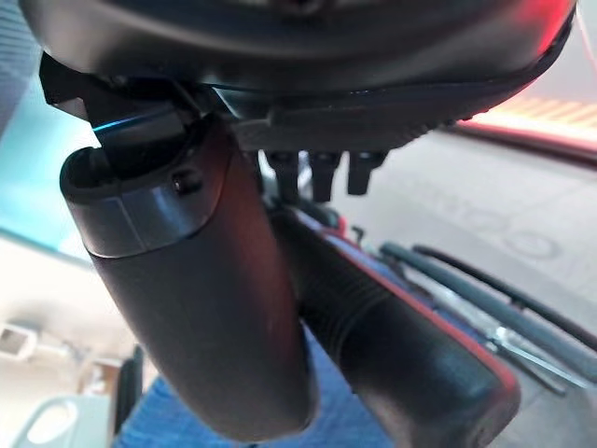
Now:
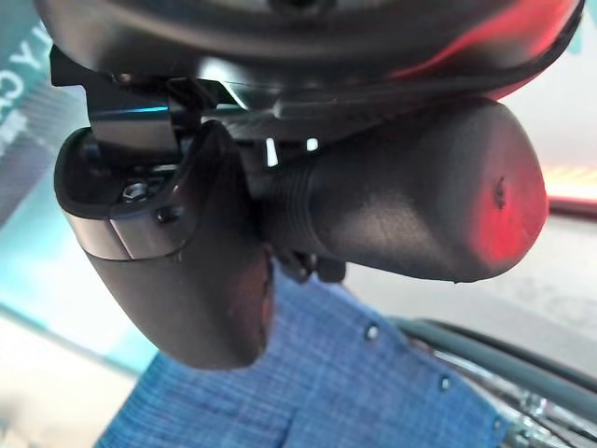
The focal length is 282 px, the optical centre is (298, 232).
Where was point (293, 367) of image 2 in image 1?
hidden
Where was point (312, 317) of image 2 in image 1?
hidden
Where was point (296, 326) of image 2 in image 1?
hidden
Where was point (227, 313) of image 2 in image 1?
on the gripper
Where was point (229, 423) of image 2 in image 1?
hidden
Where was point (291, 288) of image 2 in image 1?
hidden
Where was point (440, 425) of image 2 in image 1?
hidden
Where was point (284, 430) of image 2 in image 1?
hidden
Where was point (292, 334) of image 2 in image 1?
hidden
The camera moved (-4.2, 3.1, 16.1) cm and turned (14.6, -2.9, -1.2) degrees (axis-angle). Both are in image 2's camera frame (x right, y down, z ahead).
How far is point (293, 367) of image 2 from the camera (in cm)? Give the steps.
In image 1: hidden, so can't triangulate
Estimated depth ≈ 20.7 cm
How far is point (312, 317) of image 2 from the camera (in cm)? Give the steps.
In image 1: hidden, so can't triangulate
Estimated depth ≈ 22.2 cm
